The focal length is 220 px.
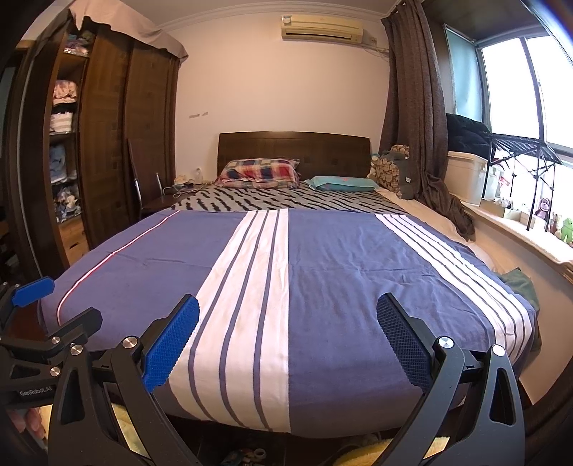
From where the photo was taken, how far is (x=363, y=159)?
1.97 metres

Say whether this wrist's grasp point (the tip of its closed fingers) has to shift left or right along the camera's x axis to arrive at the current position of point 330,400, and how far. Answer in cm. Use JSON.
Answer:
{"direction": "right", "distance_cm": 6.4}

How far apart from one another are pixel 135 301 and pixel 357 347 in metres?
0.46

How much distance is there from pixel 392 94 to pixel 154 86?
2292 millimetres

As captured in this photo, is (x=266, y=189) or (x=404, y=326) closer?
(x=404, y=326)

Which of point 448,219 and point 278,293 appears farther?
point 448,219

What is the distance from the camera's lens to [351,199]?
1.45 meters

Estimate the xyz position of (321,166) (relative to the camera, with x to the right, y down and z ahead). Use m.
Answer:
(0.331, -0.665, 1.997)

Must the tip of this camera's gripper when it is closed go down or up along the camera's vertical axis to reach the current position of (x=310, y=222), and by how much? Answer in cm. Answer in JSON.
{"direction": "up", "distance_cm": 9.5}

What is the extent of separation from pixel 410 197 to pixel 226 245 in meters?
1.43

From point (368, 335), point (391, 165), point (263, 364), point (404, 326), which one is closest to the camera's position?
point (404, 326)

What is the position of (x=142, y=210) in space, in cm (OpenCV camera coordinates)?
(-114.3, -21.0, 148.7)

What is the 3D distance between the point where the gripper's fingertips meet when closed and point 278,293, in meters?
0.34

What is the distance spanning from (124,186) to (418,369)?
197.0 cm

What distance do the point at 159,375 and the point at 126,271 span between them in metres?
0.59

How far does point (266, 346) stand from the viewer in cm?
31.2

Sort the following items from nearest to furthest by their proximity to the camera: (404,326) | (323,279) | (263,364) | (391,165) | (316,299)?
(404,326) < (263,364) < (316,299) < (323,279) < (391,165)

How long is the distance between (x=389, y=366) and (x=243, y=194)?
1406 mm

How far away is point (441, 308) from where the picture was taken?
378 millimetres

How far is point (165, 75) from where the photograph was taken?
5.134 ft

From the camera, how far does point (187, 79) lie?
176.2cm

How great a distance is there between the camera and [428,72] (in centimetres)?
98.3

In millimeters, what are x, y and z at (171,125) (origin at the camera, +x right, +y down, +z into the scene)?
(-1219, -1180, 1897)

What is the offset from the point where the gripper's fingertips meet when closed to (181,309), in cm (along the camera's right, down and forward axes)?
(-5.0, -0.2, -3.8)

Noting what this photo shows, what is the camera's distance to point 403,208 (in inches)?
49.83

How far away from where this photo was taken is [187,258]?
59.6 cm
